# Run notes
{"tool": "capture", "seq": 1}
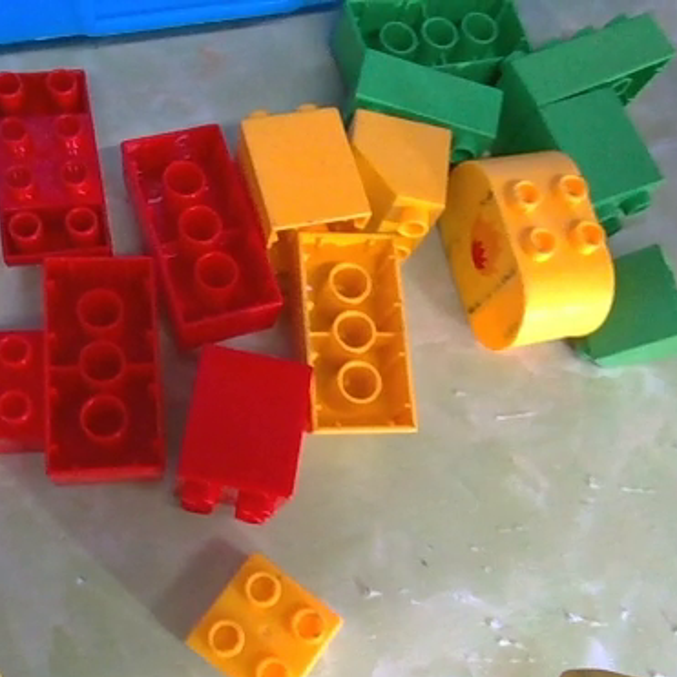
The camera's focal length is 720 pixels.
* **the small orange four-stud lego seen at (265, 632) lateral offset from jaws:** left: 0.4 cm
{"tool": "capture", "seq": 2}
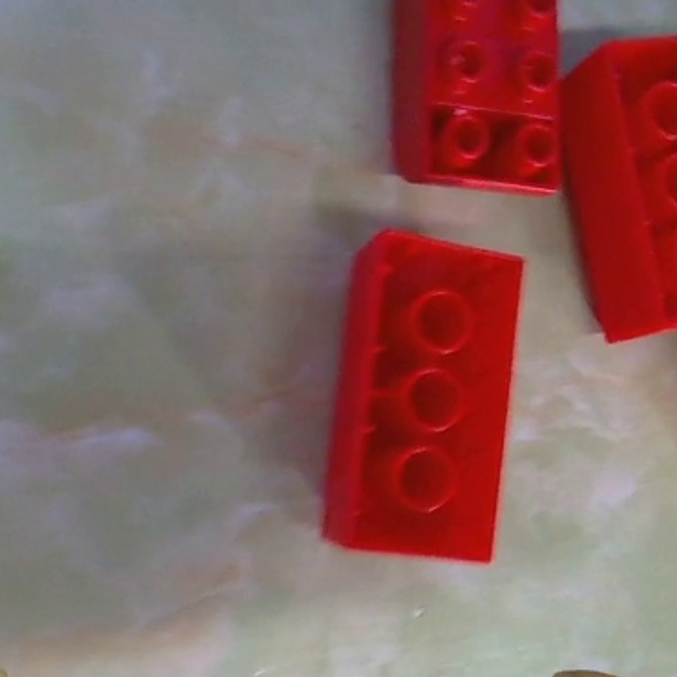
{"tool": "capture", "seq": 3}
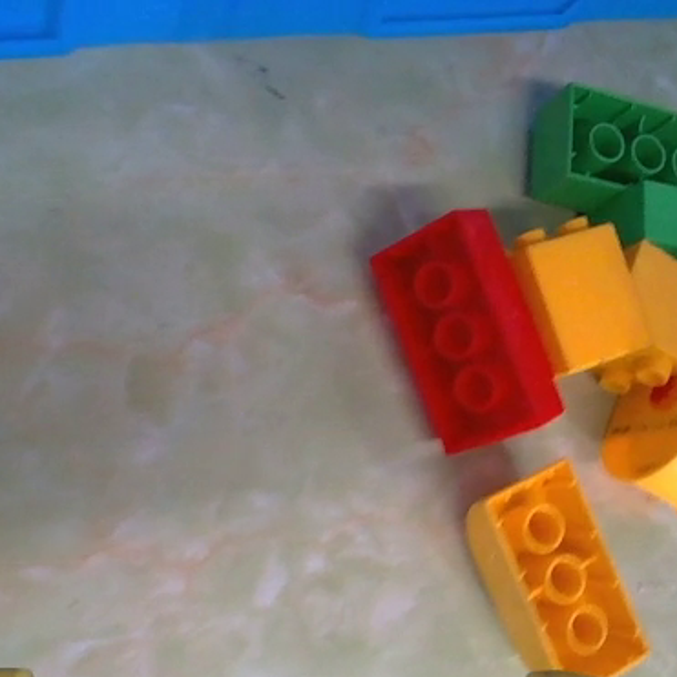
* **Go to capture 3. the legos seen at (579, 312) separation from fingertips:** 15.5 cm
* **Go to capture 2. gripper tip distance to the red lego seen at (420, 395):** 7.1 cm
